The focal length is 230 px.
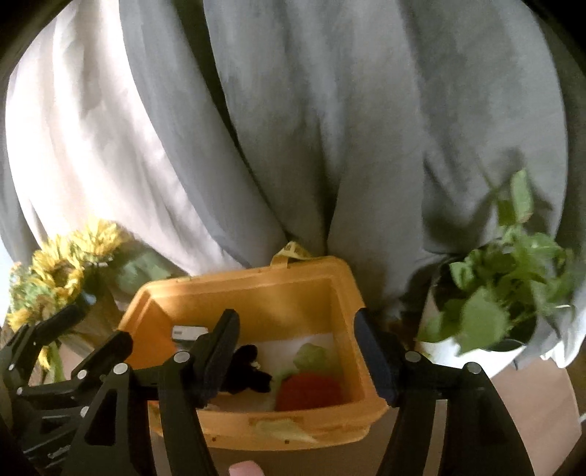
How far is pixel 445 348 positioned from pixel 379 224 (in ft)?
0.456

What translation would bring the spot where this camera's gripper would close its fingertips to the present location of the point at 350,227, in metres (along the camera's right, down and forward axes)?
(0.057, -0.063, 0.107)

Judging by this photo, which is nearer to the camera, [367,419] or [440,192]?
[367,419]

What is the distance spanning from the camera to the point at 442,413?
19.3cm

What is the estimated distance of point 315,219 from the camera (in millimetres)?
276

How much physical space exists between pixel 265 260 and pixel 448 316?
0.743ft

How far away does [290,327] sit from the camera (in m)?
0.315

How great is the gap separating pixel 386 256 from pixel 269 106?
0.207 meters

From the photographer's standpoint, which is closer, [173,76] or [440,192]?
[173,76]

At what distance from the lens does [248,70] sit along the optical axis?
0.158m

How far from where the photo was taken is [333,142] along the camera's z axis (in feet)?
0.816

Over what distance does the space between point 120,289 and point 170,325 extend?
102 millimetres

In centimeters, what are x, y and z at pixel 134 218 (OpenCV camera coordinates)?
(-23.1, -4.8, 26.0)

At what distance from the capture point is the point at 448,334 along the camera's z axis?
12.9 centimetres

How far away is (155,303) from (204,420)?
0.694 ft

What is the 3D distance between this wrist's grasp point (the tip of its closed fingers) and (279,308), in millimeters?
171

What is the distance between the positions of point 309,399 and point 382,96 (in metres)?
0.296

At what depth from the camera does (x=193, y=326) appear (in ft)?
0.990

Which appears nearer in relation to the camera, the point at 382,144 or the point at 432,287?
the point at 382,144

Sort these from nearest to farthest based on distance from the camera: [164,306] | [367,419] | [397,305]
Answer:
[367,419], [164,306], [397,305]

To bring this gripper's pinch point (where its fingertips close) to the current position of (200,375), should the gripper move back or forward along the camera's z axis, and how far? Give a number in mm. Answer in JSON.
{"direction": "back", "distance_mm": 63}

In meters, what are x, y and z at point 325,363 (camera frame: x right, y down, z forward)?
(0.038, 0.148, 0.275)

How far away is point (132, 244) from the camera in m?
0.296

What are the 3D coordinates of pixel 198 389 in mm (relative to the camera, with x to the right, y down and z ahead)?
(-33, 46, 61)

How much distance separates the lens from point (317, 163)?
247 mm

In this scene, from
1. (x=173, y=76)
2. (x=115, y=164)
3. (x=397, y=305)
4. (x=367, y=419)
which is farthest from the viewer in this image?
(x=397, y=305)

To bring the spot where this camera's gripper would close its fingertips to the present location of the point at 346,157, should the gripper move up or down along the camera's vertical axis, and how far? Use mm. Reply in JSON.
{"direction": "up", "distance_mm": 119}
